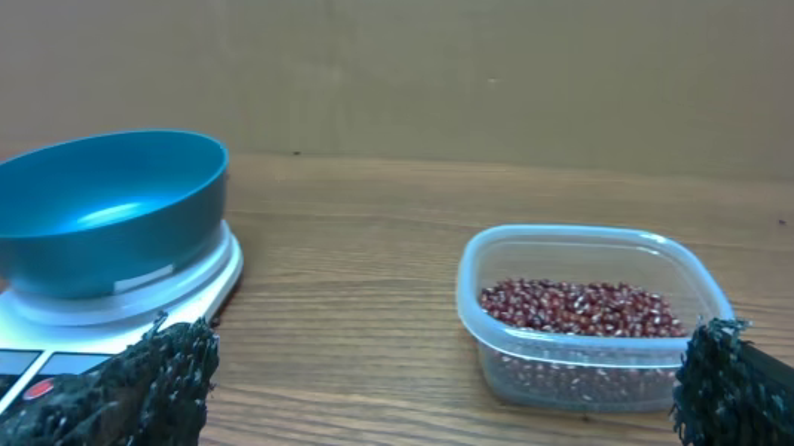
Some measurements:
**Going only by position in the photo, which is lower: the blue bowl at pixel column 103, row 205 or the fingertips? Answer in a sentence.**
The fingertips are lower in the photo.

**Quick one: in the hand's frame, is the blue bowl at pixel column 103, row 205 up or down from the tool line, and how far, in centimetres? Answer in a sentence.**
For the arm to point straight at the blue bowl at pixel column 103, row 205, its up/down shift in the tool frame is 11.8 cm down.

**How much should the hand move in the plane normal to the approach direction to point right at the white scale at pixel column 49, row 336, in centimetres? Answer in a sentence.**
To line the gripper up with the white scale at pixel column 49, row 336 in its own frame, it should move 26.2 cm to the left and 15.2 cm down.

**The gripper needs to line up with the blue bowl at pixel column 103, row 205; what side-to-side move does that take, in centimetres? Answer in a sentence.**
Measured left/right from the fingertips, the blue bowl at pixel column 103, row 205 sits 29.6 cm to the left.

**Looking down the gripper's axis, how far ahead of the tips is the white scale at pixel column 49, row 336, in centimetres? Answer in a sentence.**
In the pointing direction, the distance still to close between the jaws and the white scale at pixel column 49, row 336 is 16.4 cm.

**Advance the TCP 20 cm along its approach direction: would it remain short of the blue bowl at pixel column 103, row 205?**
yes

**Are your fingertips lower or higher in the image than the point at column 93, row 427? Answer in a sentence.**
The fingertips are higher in the image.

